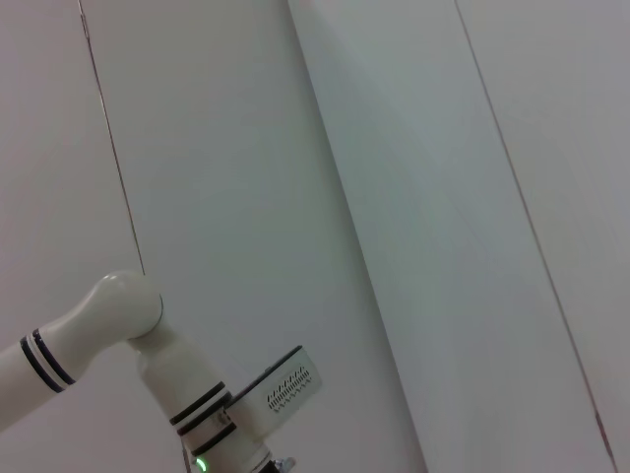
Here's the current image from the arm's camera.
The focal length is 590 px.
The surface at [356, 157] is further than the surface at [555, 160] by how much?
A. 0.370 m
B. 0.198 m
A.
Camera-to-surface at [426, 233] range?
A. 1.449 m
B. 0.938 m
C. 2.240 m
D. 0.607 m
B.
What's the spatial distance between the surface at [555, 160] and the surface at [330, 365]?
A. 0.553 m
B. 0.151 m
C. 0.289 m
A.
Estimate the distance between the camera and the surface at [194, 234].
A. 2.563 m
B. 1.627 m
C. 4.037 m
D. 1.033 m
D.
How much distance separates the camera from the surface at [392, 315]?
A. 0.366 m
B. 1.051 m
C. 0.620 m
B.
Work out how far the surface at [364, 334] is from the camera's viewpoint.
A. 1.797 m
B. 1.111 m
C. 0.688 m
B.
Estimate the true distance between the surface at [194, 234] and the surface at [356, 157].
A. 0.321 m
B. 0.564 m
A.
